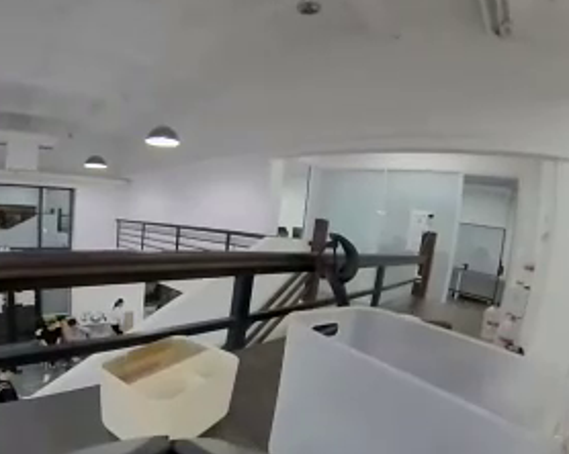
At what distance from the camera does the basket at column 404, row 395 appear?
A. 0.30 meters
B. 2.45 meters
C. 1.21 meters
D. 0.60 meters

A

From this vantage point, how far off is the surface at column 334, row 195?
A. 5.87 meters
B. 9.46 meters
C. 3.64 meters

A

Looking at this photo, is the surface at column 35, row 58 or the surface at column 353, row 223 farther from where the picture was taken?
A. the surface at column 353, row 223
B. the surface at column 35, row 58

A

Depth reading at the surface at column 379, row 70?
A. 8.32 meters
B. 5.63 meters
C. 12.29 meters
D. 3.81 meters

D

